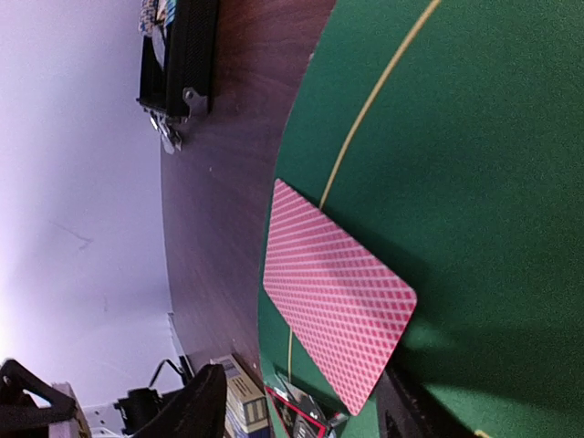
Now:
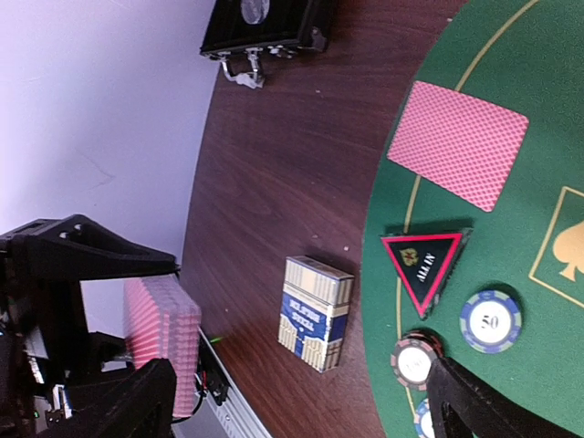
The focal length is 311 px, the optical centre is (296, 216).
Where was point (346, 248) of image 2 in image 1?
[254, 366]
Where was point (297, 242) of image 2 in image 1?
[224, 336]
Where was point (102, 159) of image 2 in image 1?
[75, 226]
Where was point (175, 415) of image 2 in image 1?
out of view
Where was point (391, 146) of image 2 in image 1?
[264, 271]
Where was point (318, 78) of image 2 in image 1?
[209, 152]
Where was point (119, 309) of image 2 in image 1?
[128, 354]
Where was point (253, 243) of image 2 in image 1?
[202, 320]
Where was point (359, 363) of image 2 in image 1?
out of view
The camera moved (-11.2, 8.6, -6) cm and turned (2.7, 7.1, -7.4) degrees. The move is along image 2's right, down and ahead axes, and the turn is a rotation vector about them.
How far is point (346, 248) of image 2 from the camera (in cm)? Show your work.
Match in image 1: (254, 366)
Lens distortion: too large to triangulate
Estimated depth ≈ 25.7 cm
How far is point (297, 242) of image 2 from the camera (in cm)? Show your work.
Match in image 1: (224, 336)
Lens distortion: too large to triangulate
Estimated depth ≈ 30.7 cm
